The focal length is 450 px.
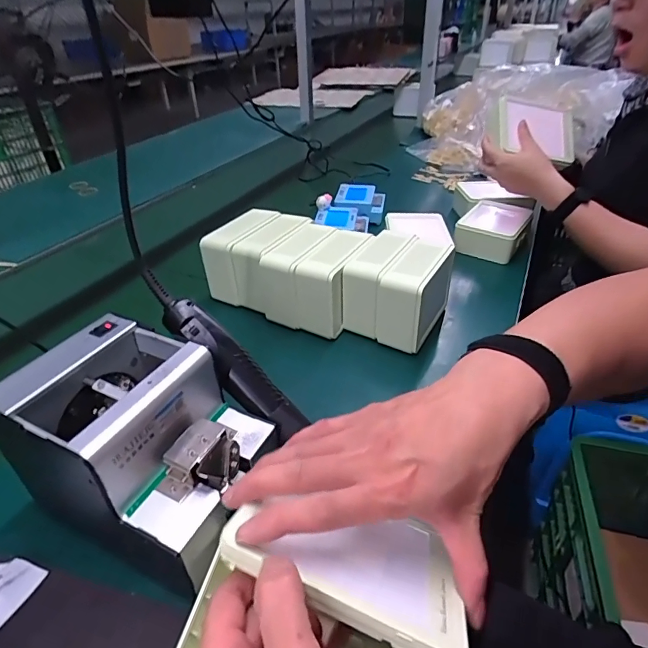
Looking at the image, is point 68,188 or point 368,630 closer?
point 368,630

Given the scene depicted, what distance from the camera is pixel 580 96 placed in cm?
129.2

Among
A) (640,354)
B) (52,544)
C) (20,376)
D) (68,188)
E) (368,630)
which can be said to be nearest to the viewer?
(368,630)

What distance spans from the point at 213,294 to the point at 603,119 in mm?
1123

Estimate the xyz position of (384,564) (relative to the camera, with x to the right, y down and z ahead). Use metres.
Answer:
(0.036, 0.141, 0.262)

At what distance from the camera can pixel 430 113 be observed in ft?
4.55

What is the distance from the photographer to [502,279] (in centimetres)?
75.1

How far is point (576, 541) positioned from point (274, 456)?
2.477 ft

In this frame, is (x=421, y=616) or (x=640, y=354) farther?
(x=640, y=354)

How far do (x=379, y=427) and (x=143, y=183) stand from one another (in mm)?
1711

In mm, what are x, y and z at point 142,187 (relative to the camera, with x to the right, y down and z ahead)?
(-694, -524, 1707)

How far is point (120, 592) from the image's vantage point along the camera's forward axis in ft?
1.15

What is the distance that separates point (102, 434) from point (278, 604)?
169 millimetres

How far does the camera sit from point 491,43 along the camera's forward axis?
1.75 m

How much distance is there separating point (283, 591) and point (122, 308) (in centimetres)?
56.3

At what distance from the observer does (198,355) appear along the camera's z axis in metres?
0.36

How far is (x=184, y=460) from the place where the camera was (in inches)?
12.98

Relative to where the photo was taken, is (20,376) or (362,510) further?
(20,376)

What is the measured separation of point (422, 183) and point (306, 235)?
0.56 m

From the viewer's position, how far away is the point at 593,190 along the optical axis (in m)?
0.66

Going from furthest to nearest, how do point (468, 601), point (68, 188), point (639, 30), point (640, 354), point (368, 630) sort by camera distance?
point (68, 188), point (639, 30), point (640, 354), point (468, 601), point (368, 630)

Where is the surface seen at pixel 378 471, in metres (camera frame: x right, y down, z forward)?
(0.031, 0.084, 0.254)

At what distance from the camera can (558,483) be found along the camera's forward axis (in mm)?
925
